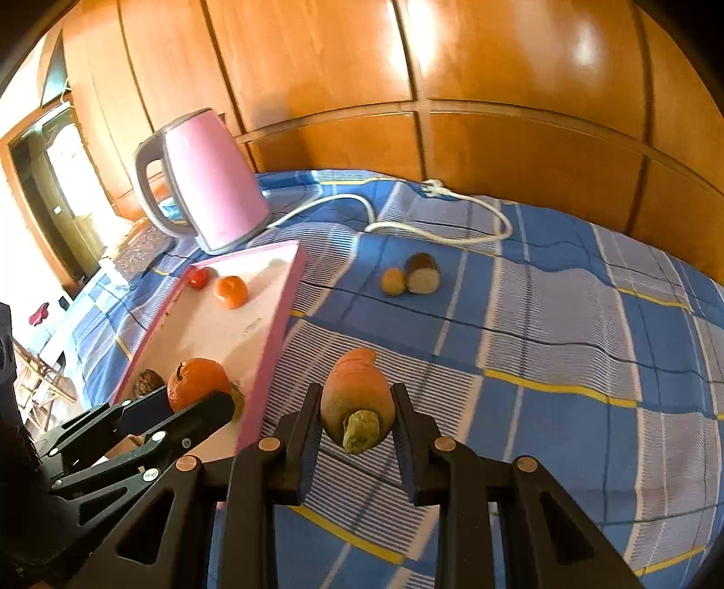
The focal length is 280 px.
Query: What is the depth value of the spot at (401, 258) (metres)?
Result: 0.307 m
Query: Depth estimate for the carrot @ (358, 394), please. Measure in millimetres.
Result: 97 mm
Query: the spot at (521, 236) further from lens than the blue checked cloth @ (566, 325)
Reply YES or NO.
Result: YES
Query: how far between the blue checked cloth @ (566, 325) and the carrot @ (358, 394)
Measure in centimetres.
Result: 23.0 cm
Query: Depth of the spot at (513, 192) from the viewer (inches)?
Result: 14.4 in
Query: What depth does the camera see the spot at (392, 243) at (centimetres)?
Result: 31.8 cm
